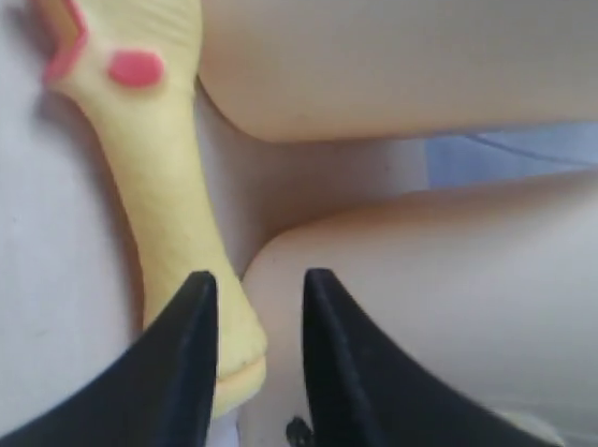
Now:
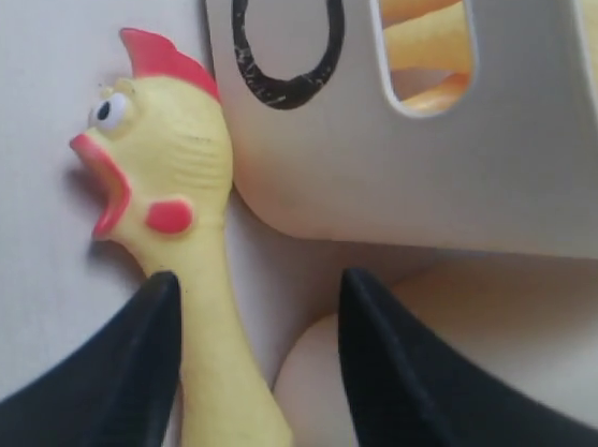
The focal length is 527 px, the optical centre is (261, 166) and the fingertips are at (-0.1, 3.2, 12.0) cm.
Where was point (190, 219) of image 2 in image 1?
[160, 73]
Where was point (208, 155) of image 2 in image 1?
[182, 1]
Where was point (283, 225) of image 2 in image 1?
[251, 122]
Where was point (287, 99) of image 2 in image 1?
out of view
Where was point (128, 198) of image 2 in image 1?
[85, 40]
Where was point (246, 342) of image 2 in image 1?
[218, 230]
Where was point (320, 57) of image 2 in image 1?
out of view
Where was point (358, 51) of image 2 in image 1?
out of view
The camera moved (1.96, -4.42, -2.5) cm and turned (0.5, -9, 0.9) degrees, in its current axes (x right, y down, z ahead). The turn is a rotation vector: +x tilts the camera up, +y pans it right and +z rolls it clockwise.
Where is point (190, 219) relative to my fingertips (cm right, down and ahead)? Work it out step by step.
In image 1: (160, 73)
Lens distortion: small
Corrected for the turn = (160, 73) rotated by (-0.5, 9, -0.9) degrees = (243, 80)
Parallax in y = 80 - 219 = -139 px
Pixels from centre = 80 - 166 = -86 px
Depth = (focal length * move down - pixels from centre * move ahead) / parallax = (527 * (-4.42) - (-86) * (-2.5)) / (-139) = (-2329.34 - 215) / (-139) = -2544.34 / (-139) = 18.3 cm
Right of the camera = (x - centre x) * depth / focal length = (190 - 261) * 18.3 / 527 = -2.5 cm
Down from the camera = (y - centre y) * depth / focal length = (219 - 166) * 18.3 / 527 = 1.8 cm
From the fingertips = (right, down, depth) - fingertips = (-2.5, 1.8, 18.3) - (-0.1, 3.2, 12.0) = (-2.4, -1.4, 6.3) cm
Would the fingertips close on that exact spot? no
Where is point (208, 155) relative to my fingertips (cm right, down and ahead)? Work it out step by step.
In image 1: (182, 1)
Lens distortion: small
Corrected for the turn = (182, 1) rotated by (-0.5, 9, -0.9) degrees = (263, 8)
Parallax in y = 8 - 155 = -147 px
Pixels from centre = 8 - 166 = -158 px
Depth = (focal length * move down - pixels from centre * move ahead) / parallax = (527 * (-4.42) - (-158) * (-2.5)) / (-147) = (-2329.34 - 395) / (-147) = -2724.34 / (-147) = 18.5 cm
Right of the camera = (x - centre x) * depth / focal length = (208 - 261) * 18.5 / 527 = -1.9 cm
Down from the camera = (y - centre y) * depth / focal length = (155 - 166) * 18.5 / 527 = -0.4 cm
From the fingertips = (right, down, depth) - fingertips = (-1.9, -0.4, 18.5) - (-0.1, 3.2, 12.0) = (-1.8, -3.6, 6.5) cm
Would the fingertips close on that exact spot? no
